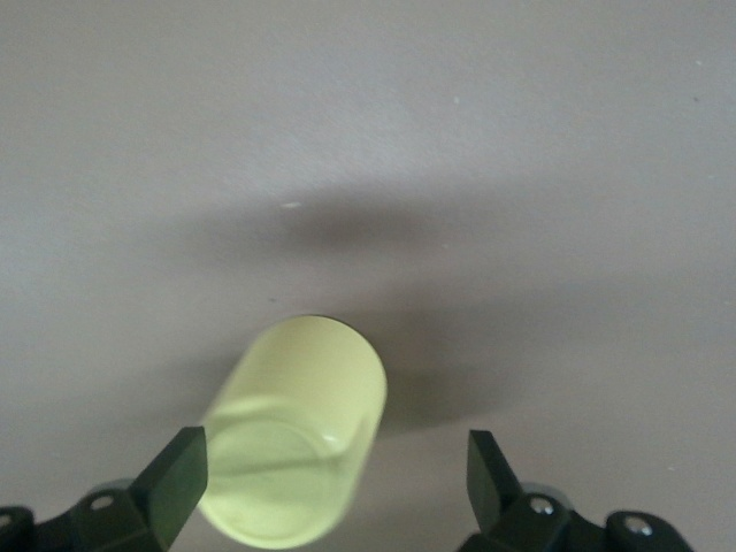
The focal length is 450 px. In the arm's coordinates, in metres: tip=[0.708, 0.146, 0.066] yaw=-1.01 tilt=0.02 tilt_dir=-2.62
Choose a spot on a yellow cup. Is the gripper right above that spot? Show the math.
Yellow cup: pixel (292, 420)
Going straight down, the gripper lands at: (341, 439)
Error right in the image: about -0.015 m
Error up in the image: about 0.016 m
Image right, in the arm's axes = (cos(yaw), sin(yaw)) = (cos(-1.01), sin(-1.01)) = (0.532, -0.847)
Image up, in the arm's axes = (-sin(yaw), cos(yaw)) = (0.847, 0.532)
Move = error right * image right + error up * image up = -0.015 * (0.532, -0.847) + 0.016 * (0.847, 0.532) = (0.006, 0.021) m
Target = tip + move = (0.708, 0.146) + (0.006, 0.021) = (0.714, 0.167) m
Distance to move = sqrt(0.006^2 + 0.021^2) = 0.022 m
Lined up (within 0.02 m)? 0.022 >= 0.02, so no
